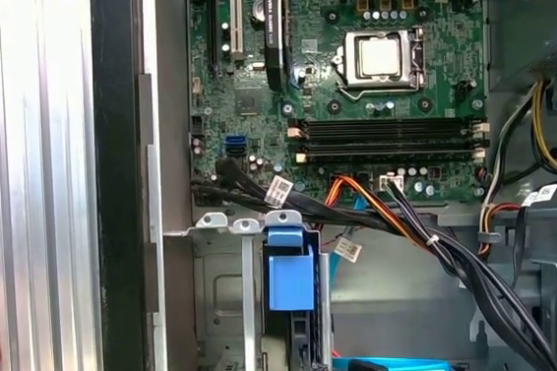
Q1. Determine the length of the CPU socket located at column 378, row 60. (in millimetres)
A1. 75 millimeters

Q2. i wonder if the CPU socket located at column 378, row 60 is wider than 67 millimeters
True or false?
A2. false

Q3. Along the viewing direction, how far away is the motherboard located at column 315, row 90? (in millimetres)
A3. 323 millimeters

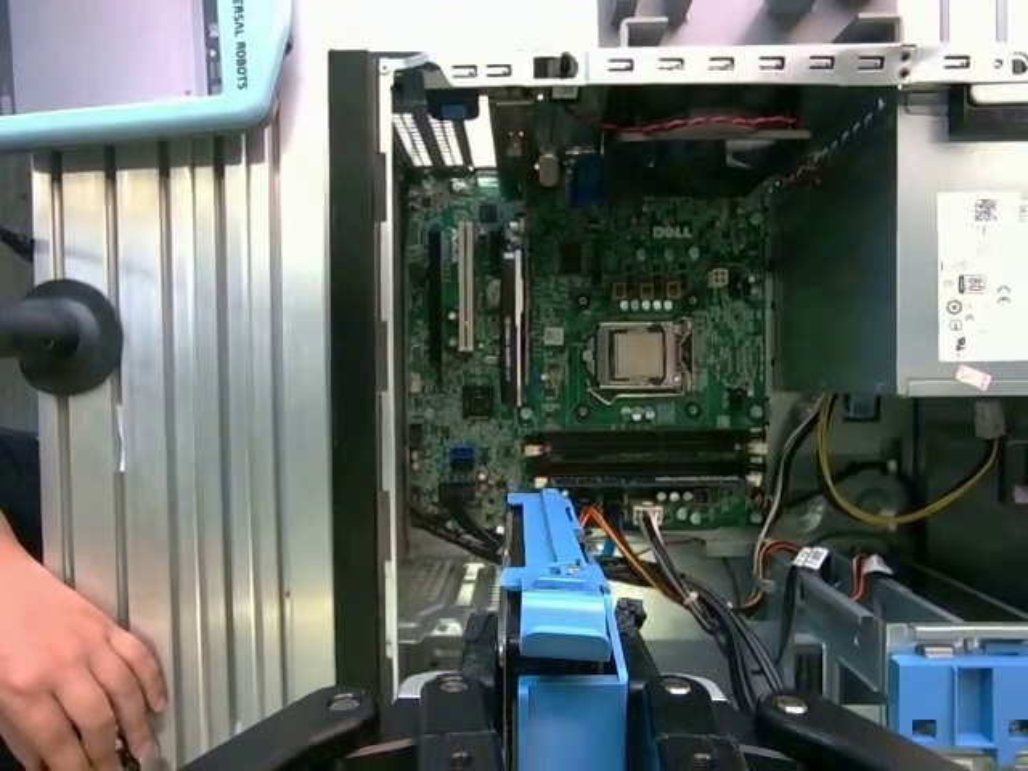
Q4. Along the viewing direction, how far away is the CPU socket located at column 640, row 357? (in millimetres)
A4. 427 millimeters

